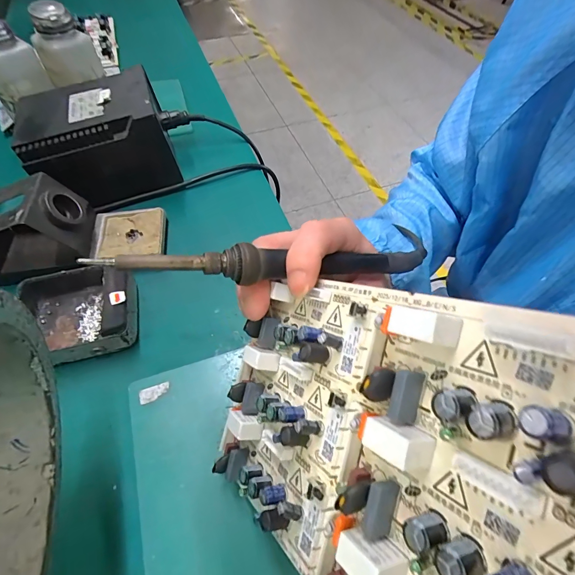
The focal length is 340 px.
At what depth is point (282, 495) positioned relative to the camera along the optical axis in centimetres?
17.4

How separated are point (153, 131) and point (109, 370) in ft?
0.80

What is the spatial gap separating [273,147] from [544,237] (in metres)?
1.56

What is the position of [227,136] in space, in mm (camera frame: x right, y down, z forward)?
(-80, -201, 457)

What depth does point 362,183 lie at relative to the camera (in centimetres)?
146.6

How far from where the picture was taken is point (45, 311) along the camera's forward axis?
0.31 metres

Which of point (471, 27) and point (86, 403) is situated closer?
point (86, 403)

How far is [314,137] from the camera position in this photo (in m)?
1.73

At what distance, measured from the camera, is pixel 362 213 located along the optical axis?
1.43 metres

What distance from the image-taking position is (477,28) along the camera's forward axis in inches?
83.11

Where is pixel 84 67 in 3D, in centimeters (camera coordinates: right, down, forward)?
(-23.5, -25.5, 39.7)

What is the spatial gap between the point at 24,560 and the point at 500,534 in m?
0.23

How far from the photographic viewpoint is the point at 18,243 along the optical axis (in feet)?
1.17

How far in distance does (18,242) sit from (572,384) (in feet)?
1.49

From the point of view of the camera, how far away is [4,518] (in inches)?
7.23

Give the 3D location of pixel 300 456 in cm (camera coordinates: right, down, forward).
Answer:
(0.7, 8.6, 17.4)

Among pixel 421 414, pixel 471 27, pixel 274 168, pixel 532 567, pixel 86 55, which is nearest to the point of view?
pixel 532 567

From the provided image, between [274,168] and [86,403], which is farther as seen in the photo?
[274,168]

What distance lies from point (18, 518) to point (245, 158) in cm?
42.4

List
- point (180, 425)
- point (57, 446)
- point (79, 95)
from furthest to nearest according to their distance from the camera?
point (79, 95) → point (180, 425) → point (57, 446)

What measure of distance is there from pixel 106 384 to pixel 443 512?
0.26m

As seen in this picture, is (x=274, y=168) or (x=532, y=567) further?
(x=274, y=168)

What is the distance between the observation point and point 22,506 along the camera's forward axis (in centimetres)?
19.0
